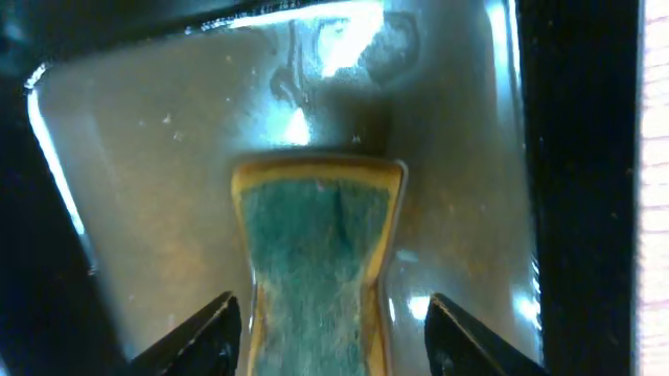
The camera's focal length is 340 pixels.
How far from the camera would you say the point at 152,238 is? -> About 5.1 inches
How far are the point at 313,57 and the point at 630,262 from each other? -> About 4.2 inches
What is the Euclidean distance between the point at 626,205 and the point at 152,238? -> About 6.0 inches
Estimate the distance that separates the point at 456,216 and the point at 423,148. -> About 1.1 inches
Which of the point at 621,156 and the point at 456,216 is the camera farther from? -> The point at 456,216
